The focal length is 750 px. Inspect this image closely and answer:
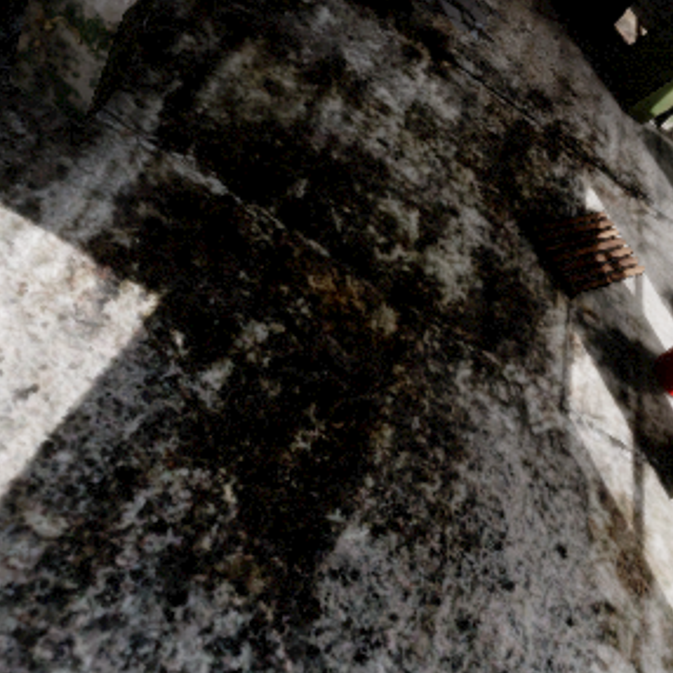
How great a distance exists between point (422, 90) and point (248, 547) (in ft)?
16.9

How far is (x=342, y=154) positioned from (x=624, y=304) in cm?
329

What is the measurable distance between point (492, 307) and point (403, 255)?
0.93 meters

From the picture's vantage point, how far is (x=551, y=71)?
369 inches

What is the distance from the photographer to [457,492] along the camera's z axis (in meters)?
5.22

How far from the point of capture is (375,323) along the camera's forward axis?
5.63 metres

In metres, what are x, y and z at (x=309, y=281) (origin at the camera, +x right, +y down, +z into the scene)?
(-0.19, -0.42, 5.52)

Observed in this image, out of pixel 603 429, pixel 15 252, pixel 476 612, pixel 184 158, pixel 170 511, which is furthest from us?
pixel 603 429

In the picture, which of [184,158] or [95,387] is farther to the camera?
[184,158]

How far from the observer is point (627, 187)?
8791 millimetres

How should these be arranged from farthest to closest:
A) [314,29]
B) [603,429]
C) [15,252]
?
1. [314,29]
2. [603,429]
3. [15,252]

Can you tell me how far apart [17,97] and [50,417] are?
91.1 inches

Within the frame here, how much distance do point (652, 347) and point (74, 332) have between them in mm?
5478

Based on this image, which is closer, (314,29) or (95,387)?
(95,387)

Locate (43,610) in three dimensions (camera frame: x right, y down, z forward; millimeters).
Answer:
(-1356, 1262, 3678)

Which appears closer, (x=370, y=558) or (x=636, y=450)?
(x=370, y=558)

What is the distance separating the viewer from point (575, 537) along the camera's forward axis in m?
5.55

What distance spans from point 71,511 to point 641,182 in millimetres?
7737

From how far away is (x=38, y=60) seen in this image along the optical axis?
487 cm

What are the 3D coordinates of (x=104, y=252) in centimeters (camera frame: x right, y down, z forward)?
(-145, -54, 479)

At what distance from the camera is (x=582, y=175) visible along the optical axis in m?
8.39

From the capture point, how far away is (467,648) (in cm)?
467

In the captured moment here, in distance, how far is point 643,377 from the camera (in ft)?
22.9
